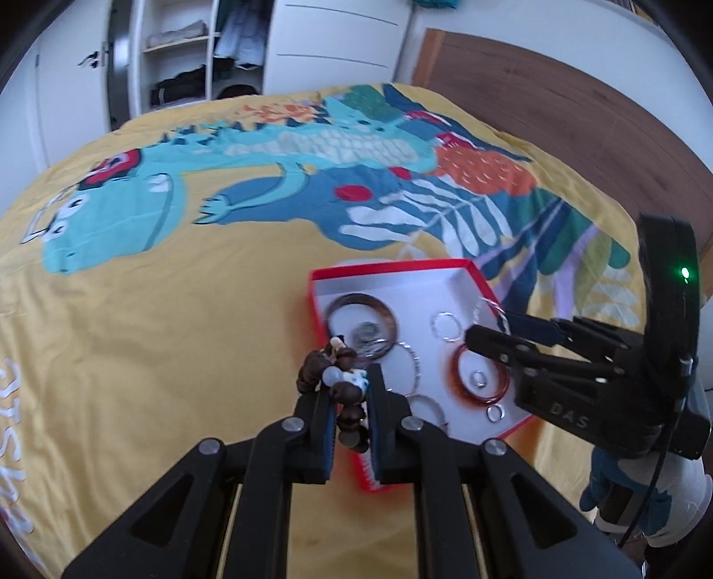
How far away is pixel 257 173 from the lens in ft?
1.384

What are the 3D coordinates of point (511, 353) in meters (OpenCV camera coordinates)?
(0.088, 0.029, 0.132)

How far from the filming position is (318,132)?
58.4 cm

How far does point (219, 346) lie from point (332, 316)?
0.117 meters

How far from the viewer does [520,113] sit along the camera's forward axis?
2.228 ft

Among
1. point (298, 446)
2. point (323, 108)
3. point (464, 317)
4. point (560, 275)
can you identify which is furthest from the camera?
point (323, 108)

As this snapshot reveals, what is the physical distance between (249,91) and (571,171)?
5.831 feet

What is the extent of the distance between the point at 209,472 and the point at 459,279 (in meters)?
0.341

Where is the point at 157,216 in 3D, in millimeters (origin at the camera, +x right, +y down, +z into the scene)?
(-297, -128, 326)

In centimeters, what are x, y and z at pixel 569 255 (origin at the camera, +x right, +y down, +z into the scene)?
(38.7, -8.1, 37.1)

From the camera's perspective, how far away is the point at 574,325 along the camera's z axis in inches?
5.77

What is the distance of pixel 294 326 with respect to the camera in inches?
10.31

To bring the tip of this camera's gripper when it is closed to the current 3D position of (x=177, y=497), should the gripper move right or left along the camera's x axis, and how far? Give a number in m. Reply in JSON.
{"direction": "left", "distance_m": 0.041}

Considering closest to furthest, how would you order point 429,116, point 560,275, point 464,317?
point 464,317 → point 560,275 → point 429,116

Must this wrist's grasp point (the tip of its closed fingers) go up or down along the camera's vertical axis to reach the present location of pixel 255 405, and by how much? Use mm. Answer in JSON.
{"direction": "down", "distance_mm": 55}

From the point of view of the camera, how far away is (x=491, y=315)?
0.293 metres

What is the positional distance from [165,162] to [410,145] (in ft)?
1.918

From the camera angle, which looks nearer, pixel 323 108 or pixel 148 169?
pixel 148 169

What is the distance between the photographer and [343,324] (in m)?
0.273

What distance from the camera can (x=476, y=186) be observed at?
1.642 ft

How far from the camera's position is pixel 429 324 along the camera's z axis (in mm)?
296

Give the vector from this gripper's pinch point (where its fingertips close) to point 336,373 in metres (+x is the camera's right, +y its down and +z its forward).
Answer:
(-0.006, -0.009, -0.035)

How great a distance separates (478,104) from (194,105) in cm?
110.7

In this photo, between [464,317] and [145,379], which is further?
[464,317]

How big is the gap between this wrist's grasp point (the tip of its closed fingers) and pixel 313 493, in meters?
0.127

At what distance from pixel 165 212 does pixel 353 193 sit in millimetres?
306

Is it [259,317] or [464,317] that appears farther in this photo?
[464,317]
